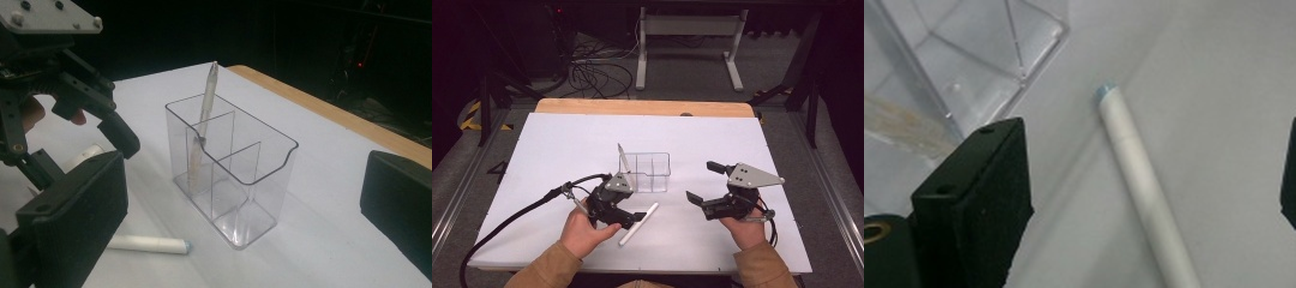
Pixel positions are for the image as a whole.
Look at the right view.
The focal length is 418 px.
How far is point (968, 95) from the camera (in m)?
0.157
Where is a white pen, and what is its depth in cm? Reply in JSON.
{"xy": [1158, 223], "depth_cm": 16.8}
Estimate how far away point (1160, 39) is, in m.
0.216
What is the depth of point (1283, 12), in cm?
23.0
